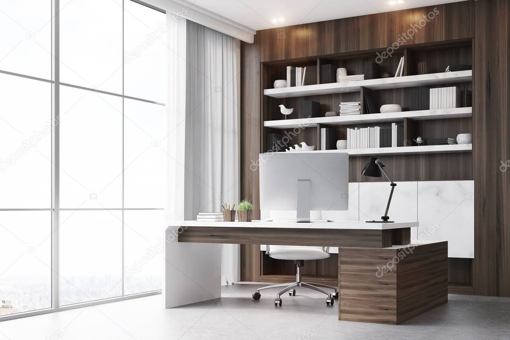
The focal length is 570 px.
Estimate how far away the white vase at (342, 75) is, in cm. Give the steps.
Endpoints: (341, 67), (341, 81)
True size ≈ 16.5 cm
Size in the image = 81 - 67 = 14 px
Depth = focal length × true size / size in the image = 570 × 16.5 / 14 = 671.8 cm
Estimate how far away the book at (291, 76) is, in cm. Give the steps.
Endpoints: (290, 66), (290, 86)
True size ≈ 25.0 cm
Size in the image = 86 - 66 = 20 px
Depth = focal length × true size / size in the image = 570 × 25.0 / 20 = 712.5 cm
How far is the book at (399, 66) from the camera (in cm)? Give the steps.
Endpoints: (403, 56), (398, 76)
True size ≈ 23.5 cm
Size in the image = √((403 - 398)² + (76 - 56)²) = 21 px
Depth = focal length × true size / size in the image = 570 × 23.5 / 21 = 637.9 cm
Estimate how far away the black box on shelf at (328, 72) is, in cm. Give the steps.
Endpoints: (327, 64), (327, 83)
True size ≈ 22.7 cm
Size in the image = 83 - 64 = 19 px
Depth = focal length × true size / size in the image = 570 × 22.7 / 19 = 681.0 cm
